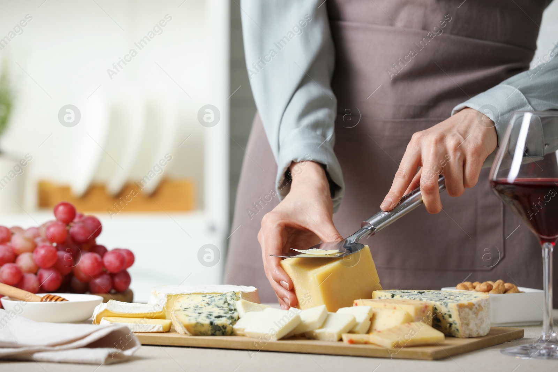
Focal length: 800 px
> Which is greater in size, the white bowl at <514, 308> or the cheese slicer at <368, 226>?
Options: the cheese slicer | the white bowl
the cheese slicer
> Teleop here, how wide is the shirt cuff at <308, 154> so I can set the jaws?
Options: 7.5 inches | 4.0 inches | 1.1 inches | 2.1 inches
4.0 inches
